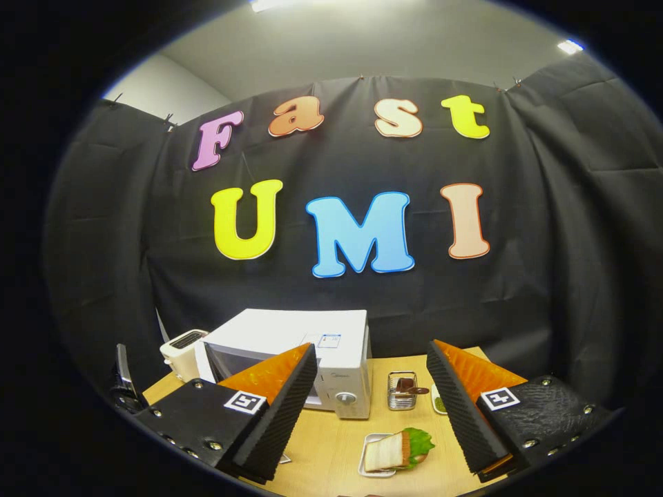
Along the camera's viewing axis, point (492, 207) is 653 millimetres out.
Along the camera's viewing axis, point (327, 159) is 735 millimetres out.
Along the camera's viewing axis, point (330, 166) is 734 millimetres out.
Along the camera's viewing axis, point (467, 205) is 669 millimetres out.
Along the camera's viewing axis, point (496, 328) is 638 millimetres out.
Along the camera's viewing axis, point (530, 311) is 571 millimetres out.
